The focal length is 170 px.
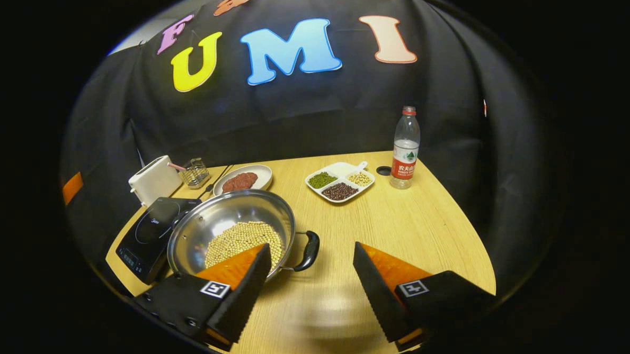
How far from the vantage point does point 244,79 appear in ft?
1.71

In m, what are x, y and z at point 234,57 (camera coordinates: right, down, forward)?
(-0.325, -0.552, 0.463)

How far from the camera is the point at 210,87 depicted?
20.83 inches

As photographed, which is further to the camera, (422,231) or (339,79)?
(339,79)

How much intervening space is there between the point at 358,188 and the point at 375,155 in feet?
0.82

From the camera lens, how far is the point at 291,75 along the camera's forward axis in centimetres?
51.5

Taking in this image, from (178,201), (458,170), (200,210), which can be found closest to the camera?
(200,210)

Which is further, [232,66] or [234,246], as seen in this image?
[232,66]

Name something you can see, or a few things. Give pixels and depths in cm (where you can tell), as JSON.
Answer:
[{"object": "water bottle", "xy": [406, 148]}, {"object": "wooden table", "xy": [422, 229], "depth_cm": 28.1}, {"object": "white toaster", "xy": [154, 179]}, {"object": "induction cooktop", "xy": [150, 233]}, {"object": "steel pot", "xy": [221, 222], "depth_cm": 34.0}, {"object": "dark bottle cap", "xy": [383, 170], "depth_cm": 50.6}]

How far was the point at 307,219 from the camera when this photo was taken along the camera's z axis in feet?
1.23

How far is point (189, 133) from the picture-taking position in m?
0.65

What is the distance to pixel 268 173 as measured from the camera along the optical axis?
559 millimetres

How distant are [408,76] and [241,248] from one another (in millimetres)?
792

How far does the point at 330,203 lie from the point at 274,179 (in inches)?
9.48

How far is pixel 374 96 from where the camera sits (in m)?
0.53

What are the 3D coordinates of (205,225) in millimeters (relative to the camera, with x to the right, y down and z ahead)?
(-249, 127, 316)

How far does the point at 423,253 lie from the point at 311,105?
610 mm

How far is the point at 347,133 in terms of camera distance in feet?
2.05
